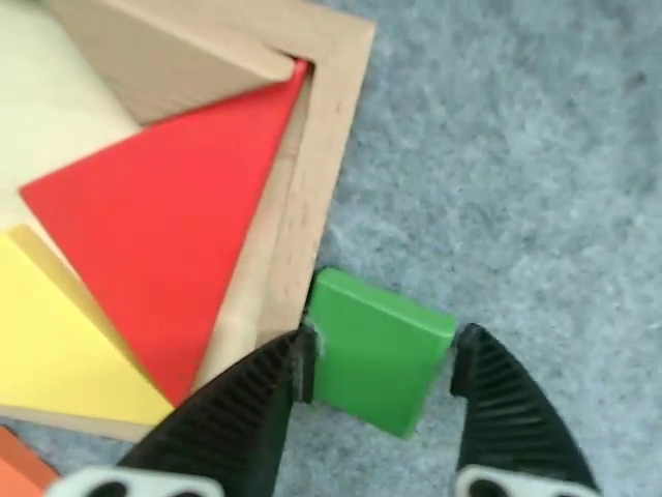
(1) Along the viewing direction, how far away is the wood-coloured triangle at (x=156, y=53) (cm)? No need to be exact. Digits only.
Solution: 9
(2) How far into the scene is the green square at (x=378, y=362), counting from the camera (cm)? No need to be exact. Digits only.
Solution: 12
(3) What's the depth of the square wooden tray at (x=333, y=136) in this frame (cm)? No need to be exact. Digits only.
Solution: 9
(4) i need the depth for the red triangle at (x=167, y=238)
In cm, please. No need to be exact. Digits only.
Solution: 10
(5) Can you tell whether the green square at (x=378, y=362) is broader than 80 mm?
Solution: nope
